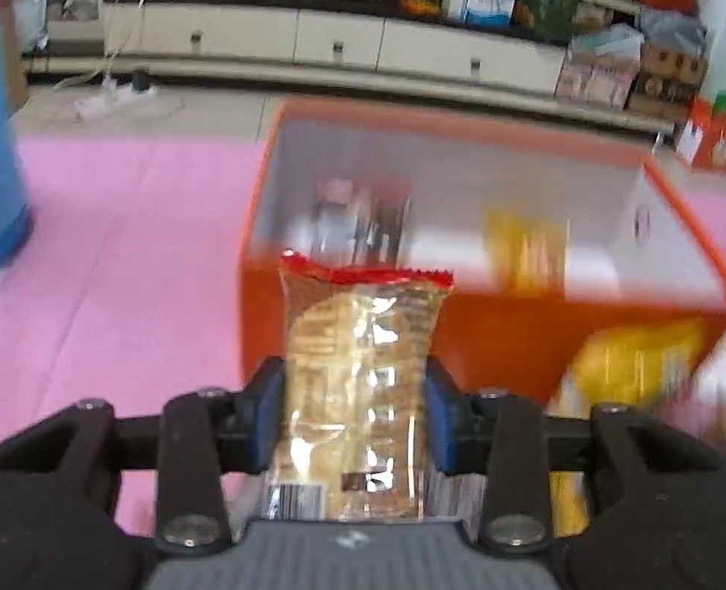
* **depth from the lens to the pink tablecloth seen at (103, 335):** 0.308 m.
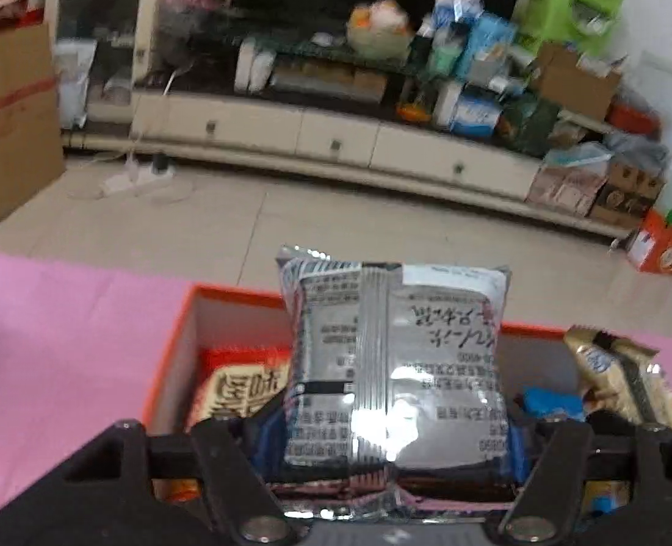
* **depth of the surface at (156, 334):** 0.330 m.
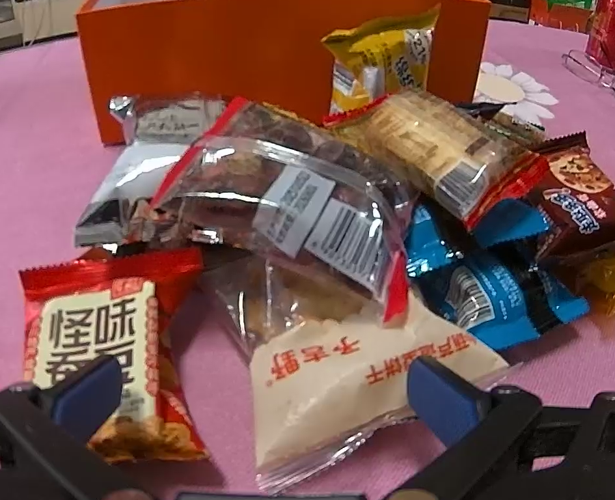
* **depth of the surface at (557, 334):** 0.213 m.
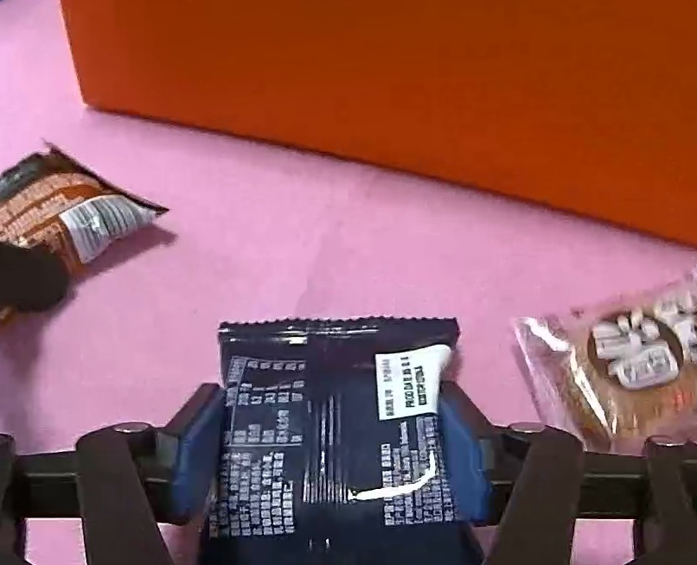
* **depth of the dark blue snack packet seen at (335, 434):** 0.129 m.
